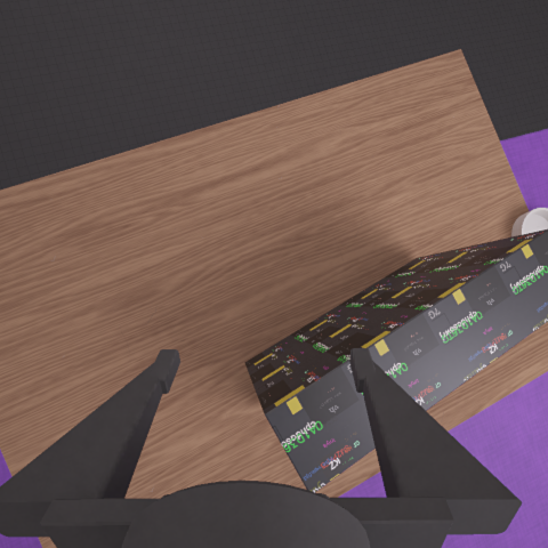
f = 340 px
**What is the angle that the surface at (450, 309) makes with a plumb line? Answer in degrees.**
90°

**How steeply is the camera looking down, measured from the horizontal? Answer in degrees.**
80°

